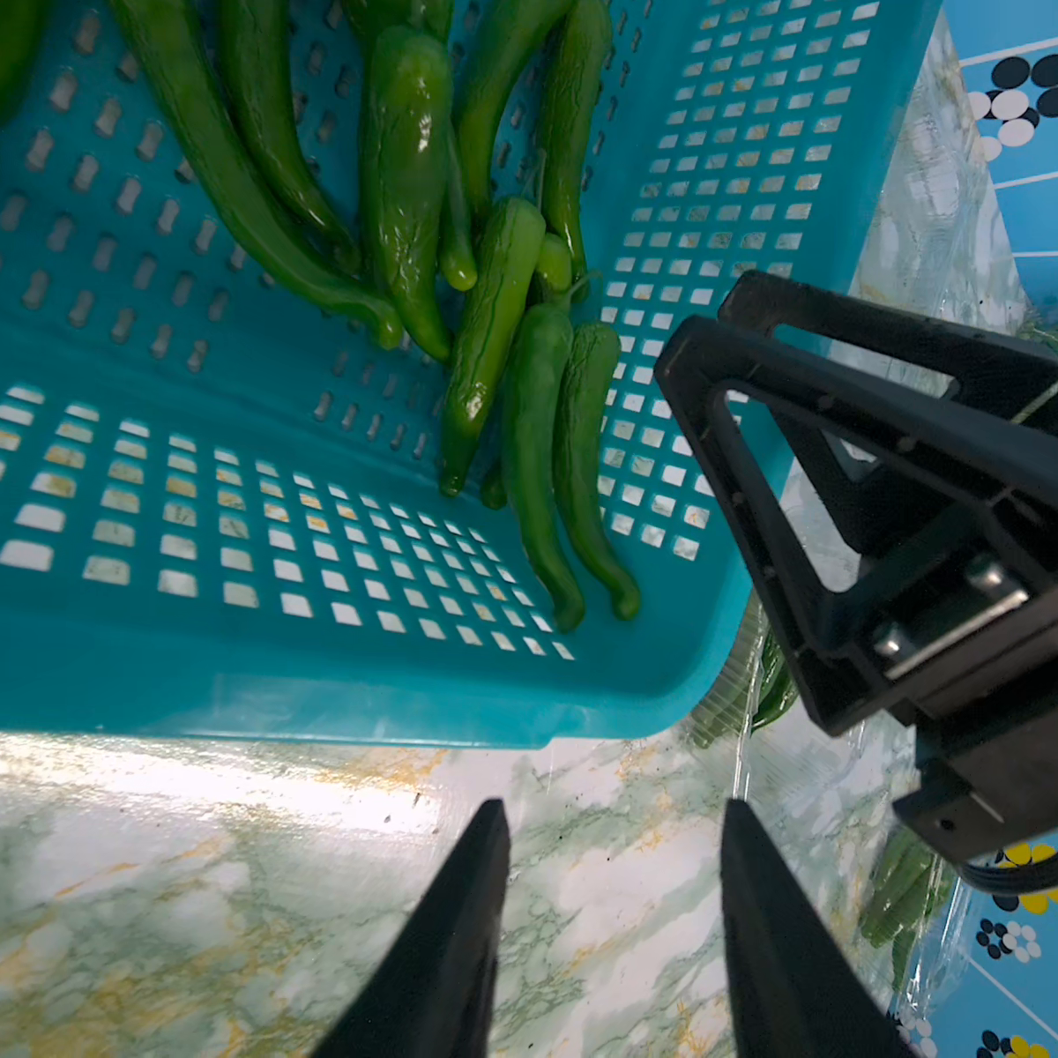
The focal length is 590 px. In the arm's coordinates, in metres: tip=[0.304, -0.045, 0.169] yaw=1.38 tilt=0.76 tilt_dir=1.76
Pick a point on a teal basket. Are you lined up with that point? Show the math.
Teal basket: at (90, 509)
Spot straight below the gripper: (430, 686)
Gap right in the image ≈ -0.054 m
Gap up in the image ≈ 0.043 m
Image right, in the arm's axes = (cos(yaw), sin(yaw)) = (cos(1.38), sin(1.38)) = (0.190, 0.982)
Image up, in the arm's axes = (-sin(yaw), cos(yaw)) = (-0.982, 0.190)
Move = gap right × image right + gap up × image up = -0.054 × (0.190, 0.982) + 0.043 × (-0.982, 0.190) = (-0.052, -0.045) m
Target = tip + move = (0.304, -0.045) + (-0.052, -0.045) = (0.252, -0.090) m
Length of the move = √((-0.052)² + (-0.045)²) = 0.069 m
Lined up (within 0.02 m)? 0.069 ≥ 0.02, so no
